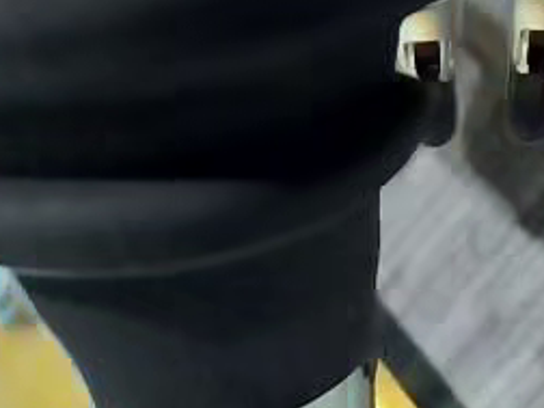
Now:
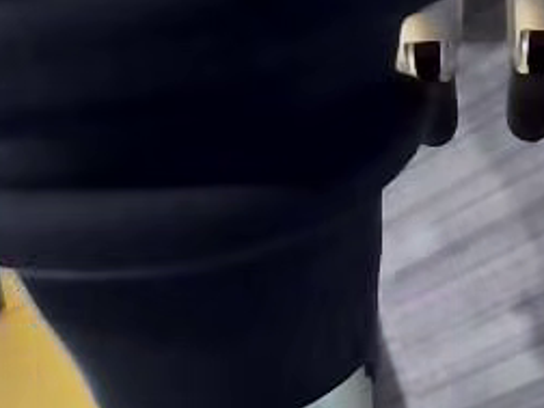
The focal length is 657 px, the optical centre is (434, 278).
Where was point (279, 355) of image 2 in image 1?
on the gripper
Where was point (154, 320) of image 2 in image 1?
on the gripper
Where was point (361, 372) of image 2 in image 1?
on the gripper
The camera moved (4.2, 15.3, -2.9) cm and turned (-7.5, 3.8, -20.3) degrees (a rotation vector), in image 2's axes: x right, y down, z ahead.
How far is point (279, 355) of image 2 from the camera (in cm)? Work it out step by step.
In image 1: it moves with the camera, so can't triangulate
Depth ≈ 6.7 cm
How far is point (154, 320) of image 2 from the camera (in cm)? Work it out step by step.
In image 1: it moves with the camera, so can't triangulate
Depth ≈ 6.2 cm
